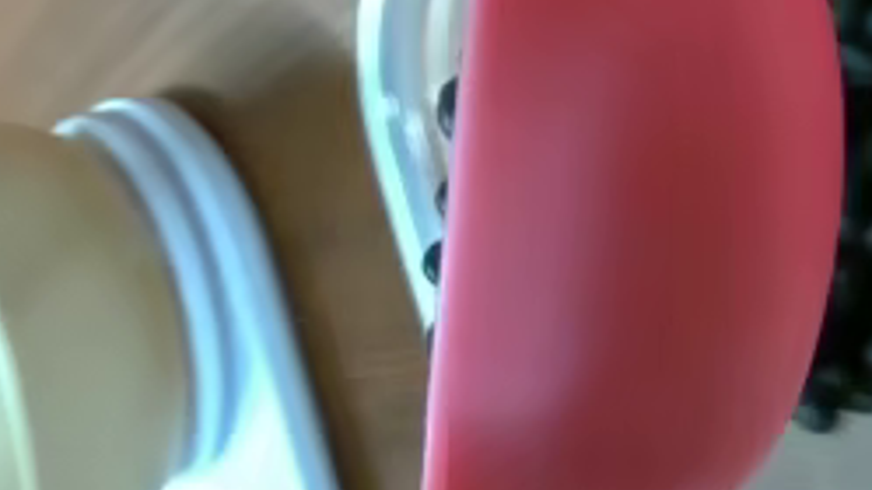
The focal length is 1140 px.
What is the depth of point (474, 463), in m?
0.09
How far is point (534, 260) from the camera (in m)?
0.09
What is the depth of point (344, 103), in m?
0.34
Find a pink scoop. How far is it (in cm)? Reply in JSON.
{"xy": [639, 250], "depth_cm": 8.9}
